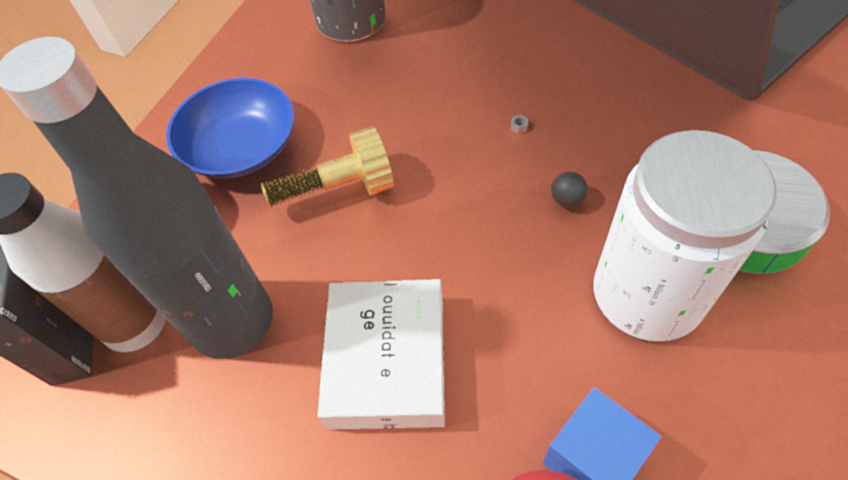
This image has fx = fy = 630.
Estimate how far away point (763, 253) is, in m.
0.41
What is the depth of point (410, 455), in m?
0.38
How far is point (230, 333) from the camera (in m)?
0.40
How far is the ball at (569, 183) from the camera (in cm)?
45.5
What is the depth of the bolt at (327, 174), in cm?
45.1
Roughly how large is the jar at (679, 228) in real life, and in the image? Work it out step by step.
Actual size ≈ 13.5 cm
Opposite edges: (616, 325), (738, 141)
Apparent size = sqrt((738 - 616)^2 + (325 - 141)^2) = 221 px
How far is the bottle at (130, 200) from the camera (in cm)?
30.2
